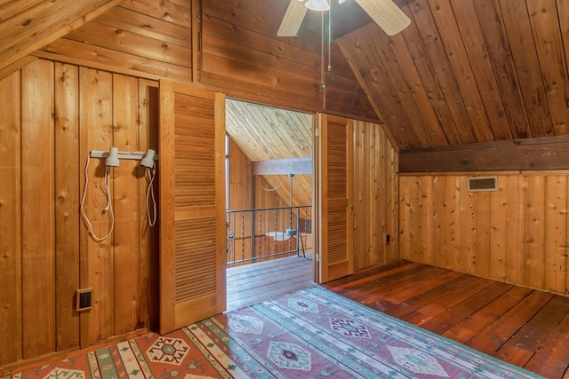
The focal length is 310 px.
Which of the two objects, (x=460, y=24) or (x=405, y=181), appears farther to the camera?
(x=405, y=181)

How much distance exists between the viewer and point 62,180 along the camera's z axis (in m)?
2.05

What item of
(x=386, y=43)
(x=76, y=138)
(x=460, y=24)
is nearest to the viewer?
(x=76, y=138)

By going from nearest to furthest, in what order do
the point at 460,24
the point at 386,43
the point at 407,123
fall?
the point at 460,24 → the point at 386,43 → the point at 407,123

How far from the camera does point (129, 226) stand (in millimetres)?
2305

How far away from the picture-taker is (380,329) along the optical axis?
241 cm

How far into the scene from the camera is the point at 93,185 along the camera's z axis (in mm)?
2154

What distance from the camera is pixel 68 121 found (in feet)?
6.73

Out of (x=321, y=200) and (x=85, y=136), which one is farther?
(x=321, y=200)

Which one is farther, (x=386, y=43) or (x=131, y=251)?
(x=386, y=43)

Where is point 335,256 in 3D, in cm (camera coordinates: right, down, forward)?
(58, 77, 354)

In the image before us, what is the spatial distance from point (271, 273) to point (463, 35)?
10.3 feet

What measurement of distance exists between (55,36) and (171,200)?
1.25m

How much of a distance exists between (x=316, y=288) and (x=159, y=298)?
62.7 inches

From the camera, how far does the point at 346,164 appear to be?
142 inches

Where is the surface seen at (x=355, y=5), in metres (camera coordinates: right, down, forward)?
(0.68, -1.77, 2.99)

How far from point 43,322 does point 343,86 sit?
3452 millimetres

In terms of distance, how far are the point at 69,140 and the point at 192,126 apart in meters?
0.83

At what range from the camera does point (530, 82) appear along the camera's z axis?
9.21 feet

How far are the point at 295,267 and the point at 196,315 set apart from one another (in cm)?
176

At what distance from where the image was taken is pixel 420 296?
3.08 metres

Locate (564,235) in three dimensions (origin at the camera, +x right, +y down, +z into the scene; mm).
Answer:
(2788, 459, 3088)

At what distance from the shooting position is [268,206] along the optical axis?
7.76m
